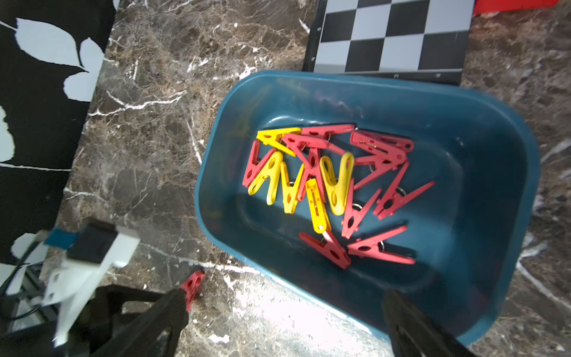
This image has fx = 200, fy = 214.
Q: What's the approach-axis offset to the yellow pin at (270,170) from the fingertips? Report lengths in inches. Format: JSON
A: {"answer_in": 6.0}
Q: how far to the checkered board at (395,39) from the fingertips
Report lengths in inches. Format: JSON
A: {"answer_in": 8.9}
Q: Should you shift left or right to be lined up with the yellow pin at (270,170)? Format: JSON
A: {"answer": "left"}
